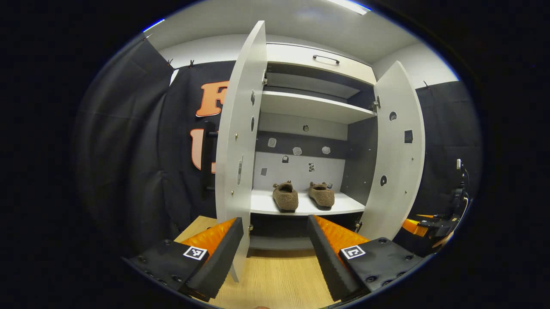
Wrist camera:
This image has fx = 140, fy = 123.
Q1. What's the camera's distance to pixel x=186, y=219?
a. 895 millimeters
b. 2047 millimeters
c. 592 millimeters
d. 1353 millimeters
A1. a

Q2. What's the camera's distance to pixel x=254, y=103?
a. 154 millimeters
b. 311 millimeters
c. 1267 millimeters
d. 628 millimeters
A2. b

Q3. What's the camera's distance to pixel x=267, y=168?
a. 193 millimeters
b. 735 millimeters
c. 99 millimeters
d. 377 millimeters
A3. b

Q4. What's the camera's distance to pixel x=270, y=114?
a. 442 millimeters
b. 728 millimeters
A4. b

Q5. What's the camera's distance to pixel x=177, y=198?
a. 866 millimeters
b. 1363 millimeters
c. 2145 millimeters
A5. a

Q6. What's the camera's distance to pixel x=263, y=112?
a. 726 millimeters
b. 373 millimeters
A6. a

